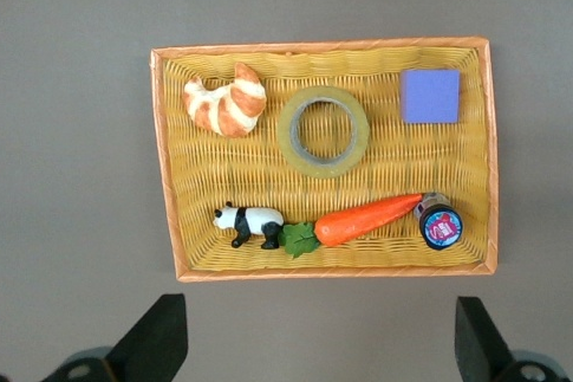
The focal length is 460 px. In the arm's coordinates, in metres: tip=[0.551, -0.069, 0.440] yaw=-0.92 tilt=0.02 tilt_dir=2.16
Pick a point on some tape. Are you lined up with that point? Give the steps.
Tape: at (320, 168)
Where the gripper would land: (347, 173)
Error right in the image ≈ -0.031 m
Error up in the image ≈ 0.007 m
Image right, in the arm's axes = (cos(yaw), sin(yaw)) = (cos(-0.92), sin(-0.92)) = (0.606, -0.796)
Image up, in the arm's axes = (-sin(yaw), cos(yaw)) = (0.796, 0.606)
Move = error right × image right + error up × image up = -0.031 × (0.606, -0.796) + 0.007 × (0.796, 0.606) = (-0.013, 0.029) m
Target = tip + move = (0.551, -0.069) + (-0.013, 0.029) = (0.538, -0.040) m
Length of the move = √((-0.013)² + 0.029²) = 0.032 m
Lined up (within 0.02 m)? 0.032 ≥ 0.02, so no
